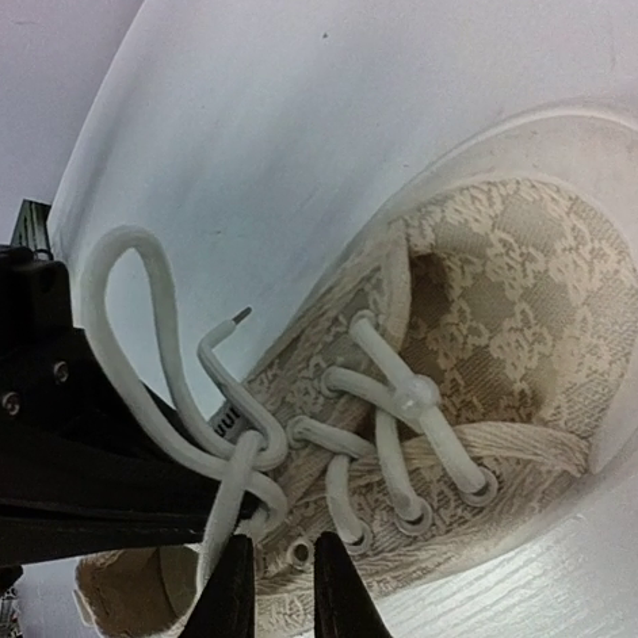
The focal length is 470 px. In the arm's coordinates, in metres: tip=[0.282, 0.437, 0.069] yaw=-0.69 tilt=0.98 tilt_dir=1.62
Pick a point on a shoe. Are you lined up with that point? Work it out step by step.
Shoe: pixel (528, 302)
Where the gripper would land, going straight down: (440, 496)
Error right in the image ≈ 0.044 m
Error up in the image ≈ 0.052 m
Image right, in the arm's axes = (cos(yaw), sin(yaw)) = (cos(-0.69), sin(-0.69)) = (0.771, -0.637)
Image up, in the arm's axes = (-sin(yaw), cos(yaw)) = (0.637, 0.771)
Move = error right × image right + error up × image up = 0.044 × (0.771, -0.637) + 0.052 × (0.637, 0.771) = (0.067, 0.012) m
New position = tip + move = (0.282, 0.437) + (0.067, 0.012) = (0.349, 0.449) m
Length of the move = √(0.067² + 0.012²) = 0.068 m
Lined up (within 0.02 m)? 0.068 ≥ 0.02, so no
